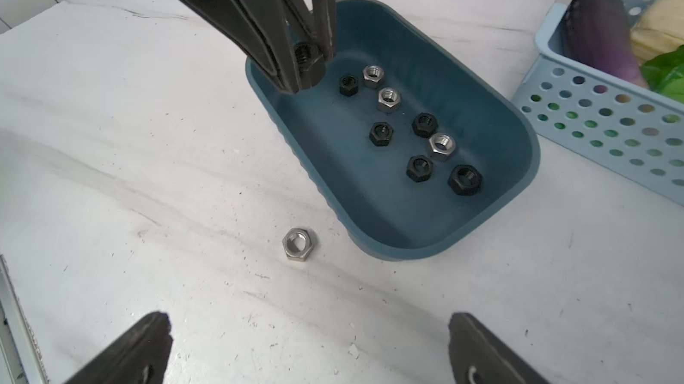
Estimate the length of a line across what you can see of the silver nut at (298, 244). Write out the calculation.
Physical span ≈ 2.7 cm
Endpoints: (288, 258), (308, 231)
Apparent span = sqrt((308 - 288)^2 + (258 - 231)^2) = 34 px
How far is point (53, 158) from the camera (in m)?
0.327
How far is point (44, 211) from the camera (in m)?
0.296
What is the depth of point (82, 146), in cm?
33.2
